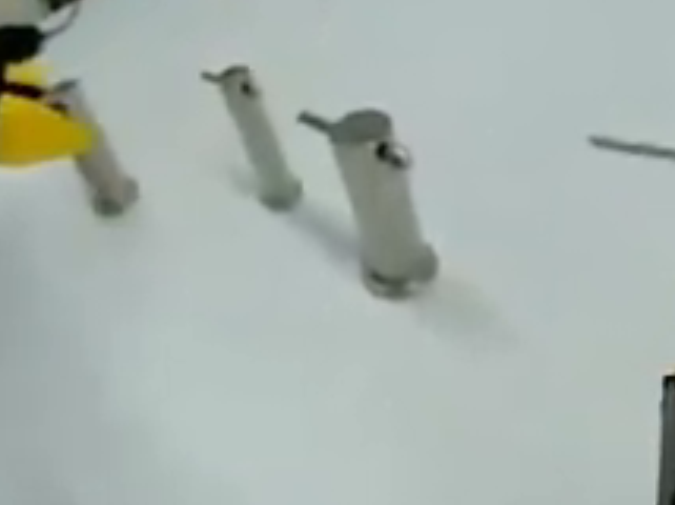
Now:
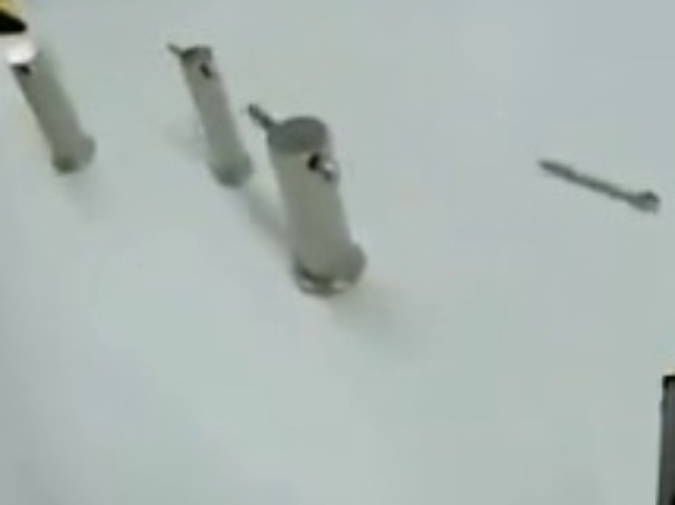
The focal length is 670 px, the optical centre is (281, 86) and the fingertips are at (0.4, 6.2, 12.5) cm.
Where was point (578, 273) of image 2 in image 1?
[649, 236]
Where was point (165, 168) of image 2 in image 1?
[211, 201]
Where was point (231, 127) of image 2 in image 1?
[276, 150]
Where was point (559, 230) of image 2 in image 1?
[622, 200]
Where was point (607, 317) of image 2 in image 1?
out of view
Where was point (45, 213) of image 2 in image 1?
[93, 257]
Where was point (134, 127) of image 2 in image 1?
[174, 165]
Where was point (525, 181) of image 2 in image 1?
[579, 155]
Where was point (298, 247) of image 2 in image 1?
[366, 252]
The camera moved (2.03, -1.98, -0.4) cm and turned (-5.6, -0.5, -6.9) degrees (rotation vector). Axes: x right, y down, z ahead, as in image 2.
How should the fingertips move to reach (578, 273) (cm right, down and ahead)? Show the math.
In image 1: (649, 236)
Lens distortion: large, but it has little effect on this depth
Without the rotation = (649, 236) rotated by (5.6, 0.5, 6.9) degrees = (633, 212)
Disparity in y = 212 - 273 = -61 px
Pixels from centre = 212 - 86 = 126 px
Depth = (focal length · move down - pixels from centre · move ahead) / disparity = (670 · (-1.98) - 126 · (-0.4)) / (-61) = (-1326.6 - (-50.4)) / (-61) = -1276.2 / (-61) = 20.9 cm
Right of the camera ≈ 10.3 cm
Down from the camera ≈ 6.5 cm
From the fingertips = (right, down, depth) - fingertips = (10.3, 6.5, 20.9) - (0.4, 6.2, 12.5) = (9.9, 0.3, 8.4) cm
Between the fingers? no
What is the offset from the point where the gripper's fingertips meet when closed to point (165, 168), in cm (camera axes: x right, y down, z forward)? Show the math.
In image 1: (211, 201)
Lens distortion: small
Without the rotation = (211, 201) rotated by (5.6, 0.5, 6.9) degrees = (208, 126)
Disparity in x = 208 - 165 = 43 px
Pixels from centre = 208 - 281 = -73 px
Depth = (focal length · move right - pixels from centre · move ahead) / disparity = (670 · 2.03 - (-73) · (-0.4)) / 43 = (1360.1 - 29.2) / 43 = 1330.9 / 43 = 31.0 cm
Right of the camera = (x - centre x) · depth / focal length = (165 - 281) · 31.0 / 670 = -5.4 cm
Down from the camera = (y - centre y) · depth / focal length = (168 - 86) · 31.0 / 670 = 3.8 cm
From the fingertips = (right, down, depth) - fingertips = (-5.4, 3.8, 31.0) - (0.4, 6.2, 12.5) = (-5.8, -2.4, 18.5) cm
Between the fingers? no
